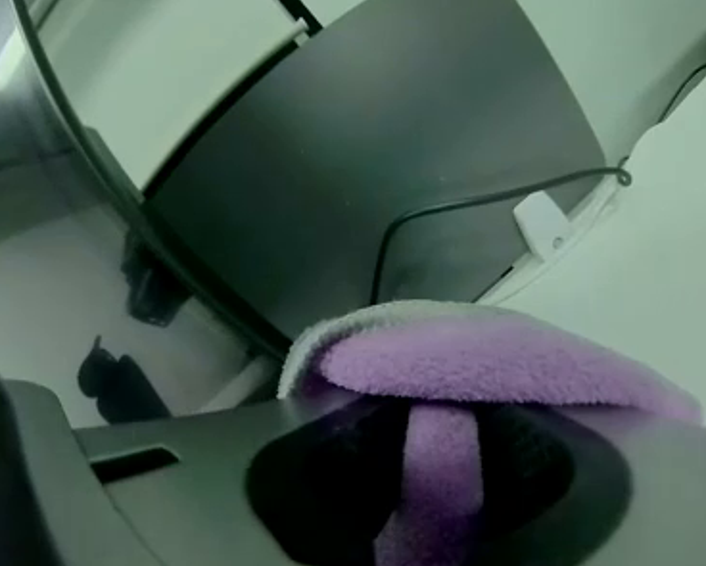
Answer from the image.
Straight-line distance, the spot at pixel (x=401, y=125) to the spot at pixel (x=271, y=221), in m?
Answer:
0.117 m
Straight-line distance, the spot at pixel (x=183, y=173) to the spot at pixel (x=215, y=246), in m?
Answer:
0.058 m
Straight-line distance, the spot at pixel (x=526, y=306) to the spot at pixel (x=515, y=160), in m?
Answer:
0.127 m
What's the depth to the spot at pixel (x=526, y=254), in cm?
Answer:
23.0 cm
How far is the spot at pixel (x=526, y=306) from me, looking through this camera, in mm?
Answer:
220 mm
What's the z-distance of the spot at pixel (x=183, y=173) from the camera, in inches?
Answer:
8.0 in
